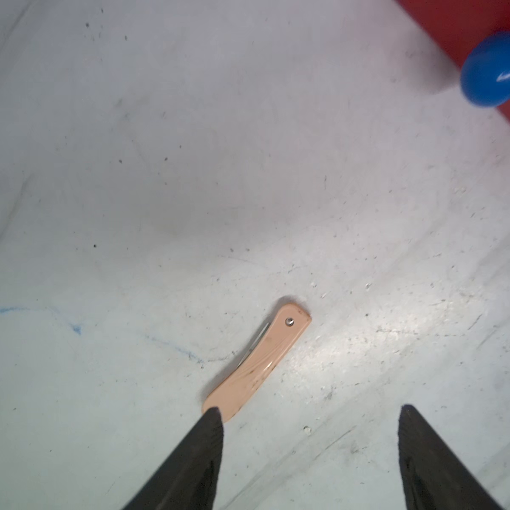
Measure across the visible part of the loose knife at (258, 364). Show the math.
Actual size ~ 2.1 cm
Edges: (246, 354), (270, 374)
Size in pixels = sqrt((270 - 246)**2 + (374 - 354)**2) = 31 px
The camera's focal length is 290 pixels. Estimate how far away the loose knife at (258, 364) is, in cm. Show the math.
Distance = focal length * actual size / size in pixels = 290 * 2.1 / 31 = 19.6 cm
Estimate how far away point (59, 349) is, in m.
0.194
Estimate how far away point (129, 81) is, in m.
0.171
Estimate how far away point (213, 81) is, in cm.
17.3
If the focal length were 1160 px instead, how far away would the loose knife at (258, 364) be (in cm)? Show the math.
Distance = focal length * actual size / size in pixels = 1160 * 2.1 / 31 = 78.6 cm
